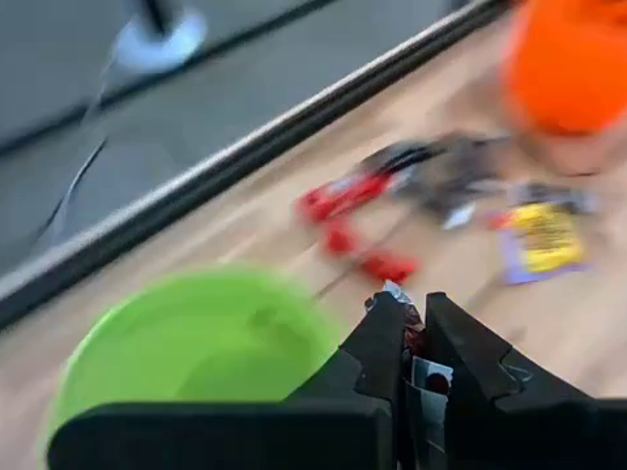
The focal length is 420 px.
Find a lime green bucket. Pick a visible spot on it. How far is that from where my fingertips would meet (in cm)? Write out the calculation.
Where the fingertips would meet: pixel (414, 313), depth ≈ 11.0 cm
Lime green bucket: pixel (221, 337), depth ≈ 29.9 cm
Forward = object depth − fingertip depth = 29.9 − 11.0 = 18.9 cm
Right of the fingertips ≈ -11.9 cm
Down from the fingertips ≈ 5.1 cm
Straight-line distance = √(forward² + right² + down²) = √(18.9² + (-11.9)² + 5.1²) = 22.9 cm
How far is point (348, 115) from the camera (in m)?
0.456
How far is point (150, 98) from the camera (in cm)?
153.0
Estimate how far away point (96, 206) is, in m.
1.312
